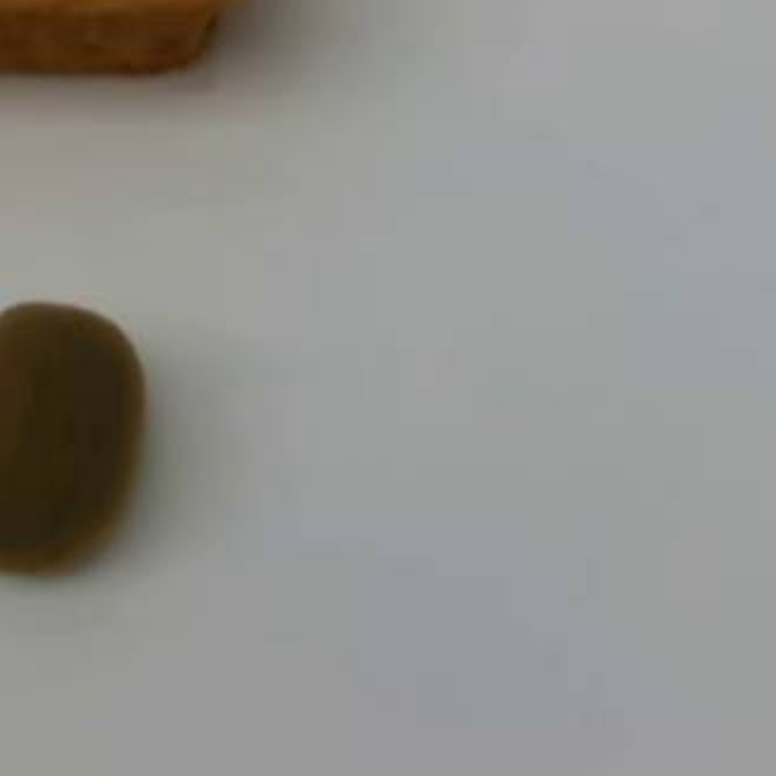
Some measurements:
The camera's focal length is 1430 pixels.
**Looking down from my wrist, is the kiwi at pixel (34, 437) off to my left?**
Yes.

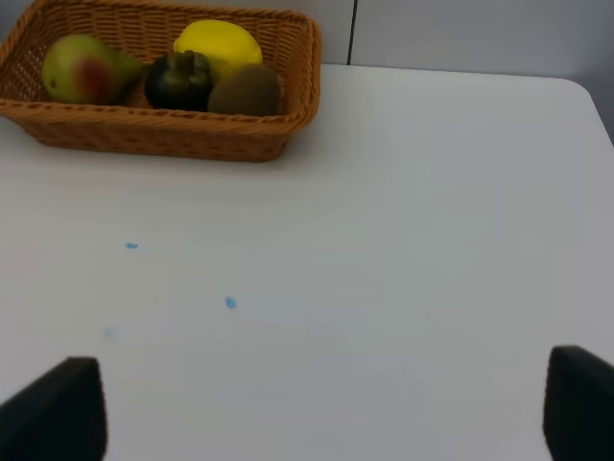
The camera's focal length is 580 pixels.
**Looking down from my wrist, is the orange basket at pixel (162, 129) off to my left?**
Yes.

